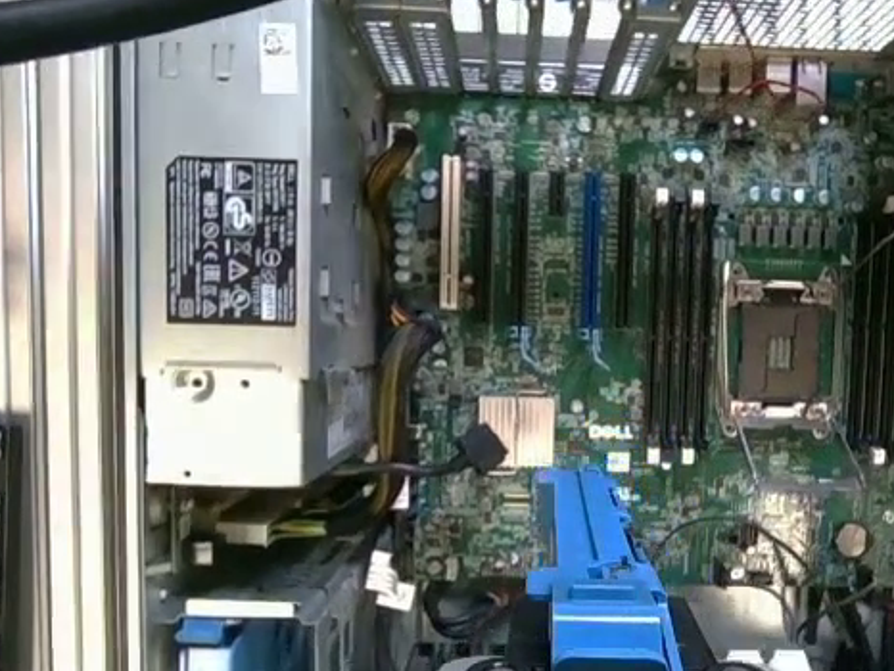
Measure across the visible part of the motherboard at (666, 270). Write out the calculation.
True size ≈ 29.7 cm
Edge pixels: (661, 92), (676, 583)
Apparent size = √((676 - 661)² + (583 - 92)²) = 491 px
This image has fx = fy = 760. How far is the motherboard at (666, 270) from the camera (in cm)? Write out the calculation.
Depth = focal length · true size / apparent size = 760 · 29.7 / 491 = 46.0 cm
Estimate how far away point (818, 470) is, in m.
0.468
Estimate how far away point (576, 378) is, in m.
0.456
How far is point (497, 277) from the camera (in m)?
0.446
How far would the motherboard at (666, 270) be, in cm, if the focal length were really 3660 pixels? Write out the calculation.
Depth = focal length · true size / apparent size = 3660 · 29.7 / 491 = 221.4 cm
